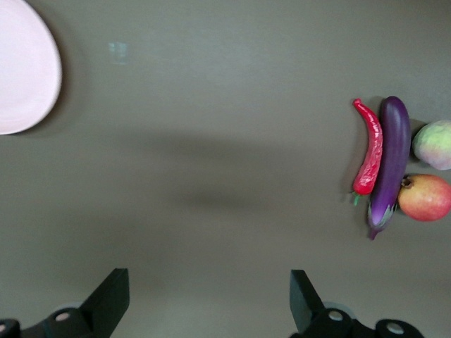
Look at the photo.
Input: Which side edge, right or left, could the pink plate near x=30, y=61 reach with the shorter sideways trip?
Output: Left.
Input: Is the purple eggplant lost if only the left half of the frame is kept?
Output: Yes.
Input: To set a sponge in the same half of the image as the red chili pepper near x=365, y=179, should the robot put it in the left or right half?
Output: Right.
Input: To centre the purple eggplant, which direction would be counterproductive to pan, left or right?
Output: Left.
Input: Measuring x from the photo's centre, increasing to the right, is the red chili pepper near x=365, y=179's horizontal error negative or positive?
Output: Positive.
